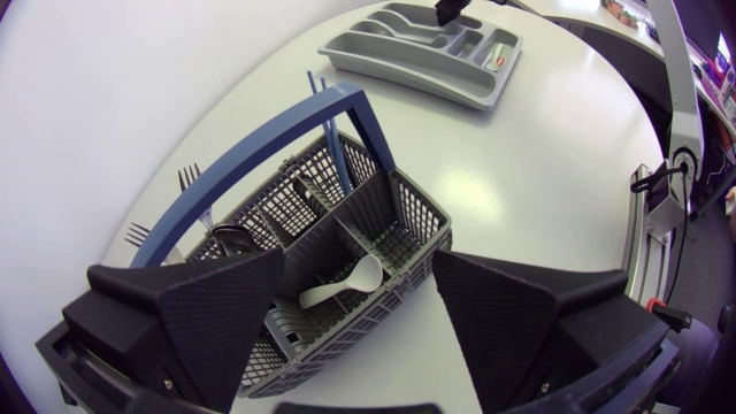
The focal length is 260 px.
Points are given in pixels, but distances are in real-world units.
dist the spot at x=277, y=146 to the spot at x=436, y=296? Straight line: 0.230 m.
How far do you reckon the spot at x=271, y=123 is from the spot at x=334, y=68? About 0.459 m, straight-line.
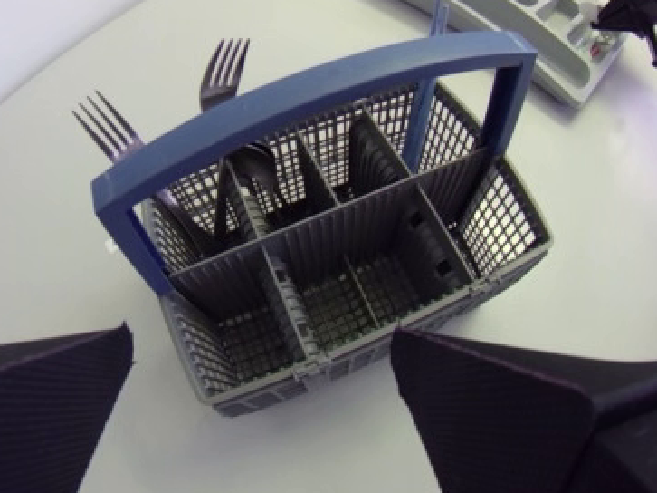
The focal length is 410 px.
dist the spot at x=151, y=470 to the spot at x=96, y=19? Straight line: 0.635 m.
How far do you reckon the spot at x=449, y=113 is from the spot at x=51, y=62? About 0.592 m, straight-line.
